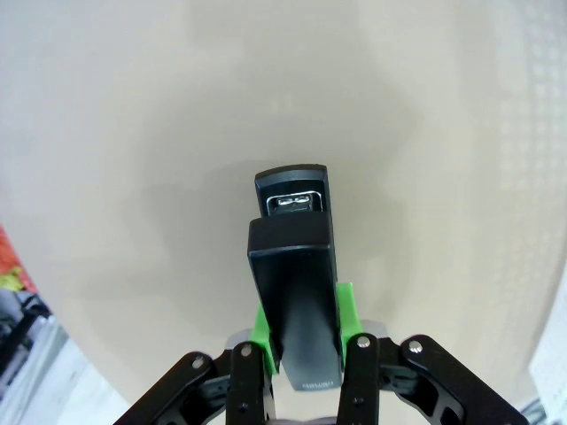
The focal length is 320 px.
**Question:** How far from pixel 308,259 is the stapler at 298,292?
**Answer:** 1.5 cm

**Question:** If you measured from the camera, would pixel 441,373 or the stapler at 298,292 be closer?
[A] the stapler at 298,292
[B] pixel 441,373
**Answer:** B

**Question:** I want the depth gap: how far behind pixel 390,104 is pixel 494,212?
[A] 5.3 cm
[B] 2.5 cm
**Answer:** B

